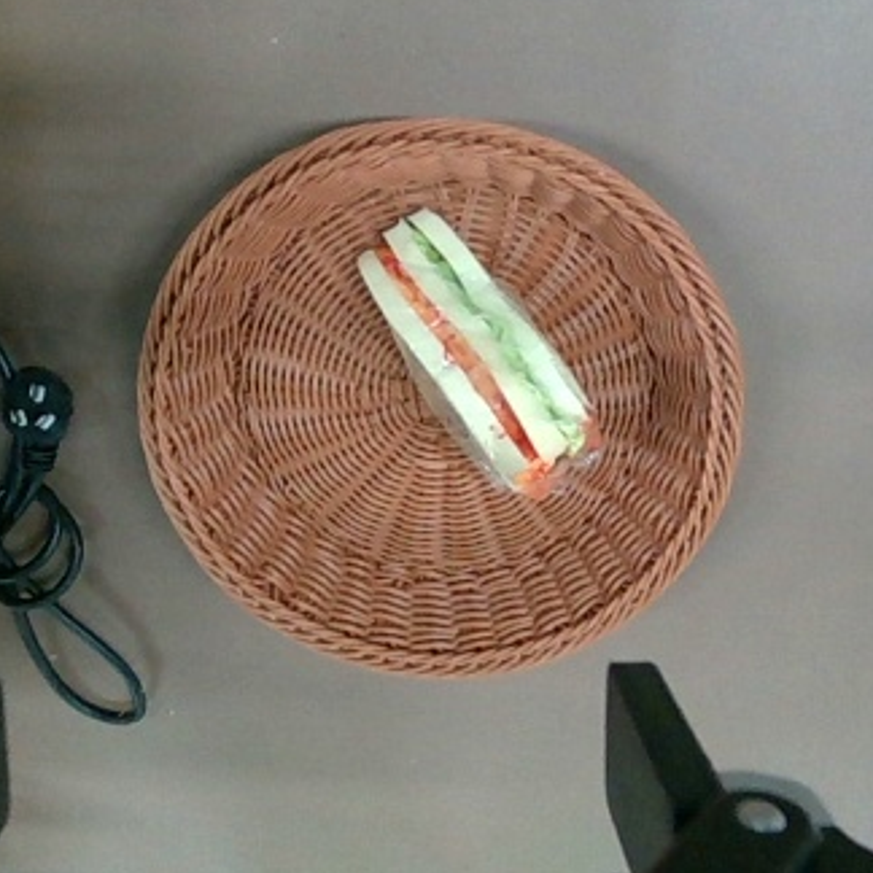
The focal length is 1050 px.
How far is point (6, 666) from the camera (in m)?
0.623
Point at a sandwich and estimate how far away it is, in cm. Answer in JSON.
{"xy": [491, 378], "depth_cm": 45.2}
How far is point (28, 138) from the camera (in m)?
0.533
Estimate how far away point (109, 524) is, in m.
0.595
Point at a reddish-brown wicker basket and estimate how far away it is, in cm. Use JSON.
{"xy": [305, 472], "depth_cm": 56.4}
